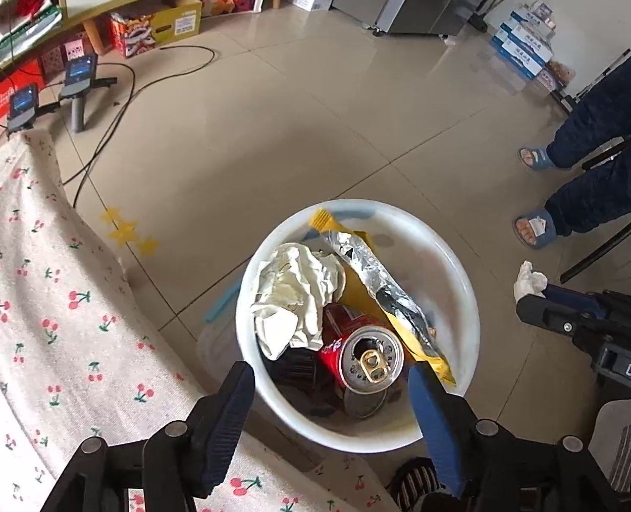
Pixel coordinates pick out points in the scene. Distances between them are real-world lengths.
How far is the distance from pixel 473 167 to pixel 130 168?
2.917 feet

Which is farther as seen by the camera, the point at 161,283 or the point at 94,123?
the point at 94,123

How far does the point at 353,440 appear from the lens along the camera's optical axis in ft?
0.55

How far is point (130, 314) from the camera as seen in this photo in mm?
159

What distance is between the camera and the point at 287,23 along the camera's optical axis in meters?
0.95

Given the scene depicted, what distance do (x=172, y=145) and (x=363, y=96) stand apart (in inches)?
21.61

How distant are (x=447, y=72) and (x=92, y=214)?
1.43 m

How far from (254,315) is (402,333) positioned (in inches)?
3.82

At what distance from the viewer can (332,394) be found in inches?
8.02

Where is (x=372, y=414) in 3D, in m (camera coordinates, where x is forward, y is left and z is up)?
(0.207, -0.042, -0.118)

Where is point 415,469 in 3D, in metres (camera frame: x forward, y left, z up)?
(0.398, -0.161, -0.346)

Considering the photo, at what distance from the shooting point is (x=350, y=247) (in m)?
0.21

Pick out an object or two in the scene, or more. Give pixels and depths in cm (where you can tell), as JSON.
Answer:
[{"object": "red cola can", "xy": [368, 362], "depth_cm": 19.5}, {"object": "cherry-print tablecloth", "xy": [15, 327]}, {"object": "crumpled white tissue", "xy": [530, 281], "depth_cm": 16.7}, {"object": "white bin", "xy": [464, 291], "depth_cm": 24.2}]

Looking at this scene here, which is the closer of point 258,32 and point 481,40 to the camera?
point 258,32

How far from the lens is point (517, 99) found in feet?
4.54

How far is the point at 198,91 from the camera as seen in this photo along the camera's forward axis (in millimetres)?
649

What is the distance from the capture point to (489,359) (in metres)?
0.55

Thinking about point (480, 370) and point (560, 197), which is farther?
point (560, 197)
